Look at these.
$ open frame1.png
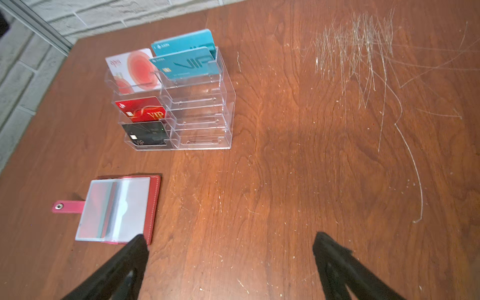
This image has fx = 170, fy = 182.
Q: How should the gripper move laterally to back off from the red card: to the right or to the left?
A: right
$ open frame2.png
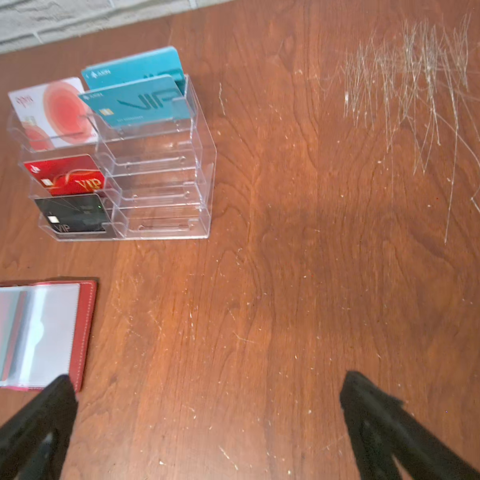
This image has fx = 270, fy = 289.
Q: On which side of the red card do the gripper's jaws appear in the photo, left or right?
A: right
